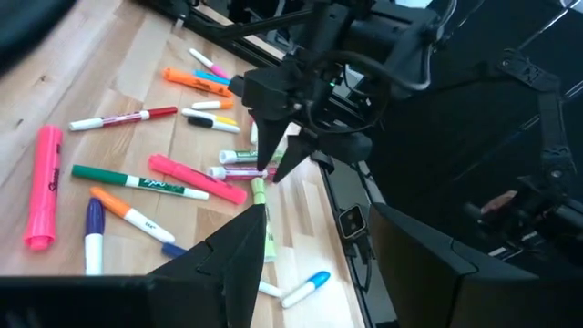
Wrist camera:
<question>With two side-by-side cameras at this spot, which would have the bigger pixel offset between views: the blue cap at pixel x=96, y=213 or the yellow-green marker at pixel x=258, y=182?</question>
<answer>The blue cap</answer>
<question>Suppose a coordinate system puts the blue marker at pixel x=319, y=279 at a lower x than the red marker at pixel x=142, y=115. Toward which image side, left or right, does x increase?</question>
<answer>Left</answer>
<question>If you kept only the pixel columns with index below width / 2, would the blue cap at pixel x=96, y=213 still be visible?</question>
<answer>Yes</answer>
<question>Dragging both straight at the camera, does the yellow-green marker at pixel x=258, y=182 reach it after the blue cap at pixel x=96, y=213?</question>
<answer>Yes</answer>
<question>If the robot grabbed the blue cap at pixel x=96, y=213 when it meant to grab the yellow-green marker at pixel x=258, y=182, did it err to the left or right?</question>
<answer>Left</answer>
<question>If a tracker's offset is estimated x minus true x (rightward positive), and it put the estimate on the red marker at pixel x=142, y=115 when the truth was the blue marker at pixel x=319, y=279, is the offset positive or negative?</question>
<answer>Negative</answer>
